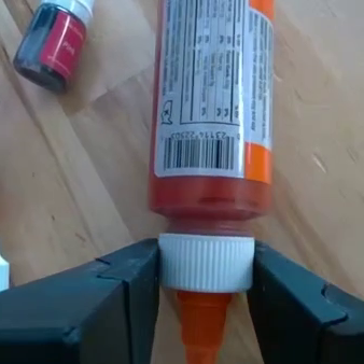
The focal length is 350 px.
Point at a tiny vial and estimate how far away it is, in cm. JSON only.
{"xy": [54, 39], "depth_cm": 11.8}
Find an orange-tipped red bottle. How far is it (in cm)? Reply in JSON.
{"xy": [210, 108], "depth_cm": 8.7}
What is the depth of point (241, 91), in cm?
8.8
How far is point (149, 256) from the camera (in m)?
0.09
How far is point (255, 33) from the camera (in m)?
0.09
